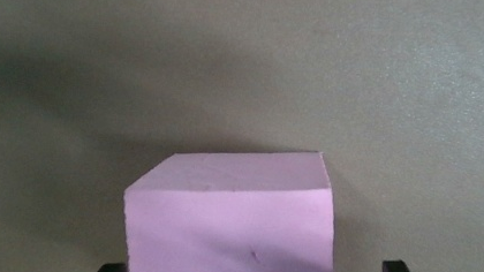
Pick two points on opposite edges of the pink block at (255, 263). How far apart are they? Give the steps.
Physical size: about 5.9 cm
Opposite edges: (129, 266), (332, 262)
Size in pixels = sqrt((332 - 129)^2 + (266 - 262)^2) = 203 px
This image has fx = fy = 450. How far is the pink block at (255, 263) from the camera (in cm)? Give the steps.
Distance = focal length * physical size / size in pixels = 450 * 5.9 / 203 = 13.1 cm
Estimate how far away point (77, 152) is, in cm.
19.1
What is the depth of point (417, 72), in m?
0.188
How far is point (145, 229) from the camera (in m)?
0.129
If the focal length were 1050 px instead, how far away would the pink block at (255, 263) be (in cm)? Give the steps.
Distance = focal length * physical size / size in pixels = 1050 * 5.9 / 203 = 30.5 cm
